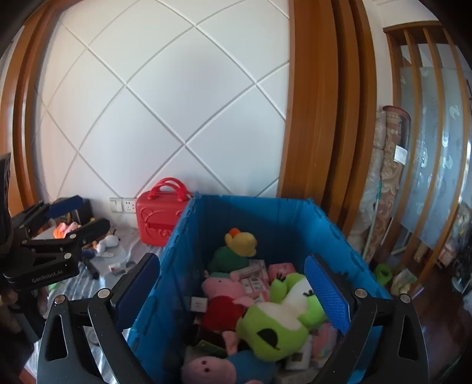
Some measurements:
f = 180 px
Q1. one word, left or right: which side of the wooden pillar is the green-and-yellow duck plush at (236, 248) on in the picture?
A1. left

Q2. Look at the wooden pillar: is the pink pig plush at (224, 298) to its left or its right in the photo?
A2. left

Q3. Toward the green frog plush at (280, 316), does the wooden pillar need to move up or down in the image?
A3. down

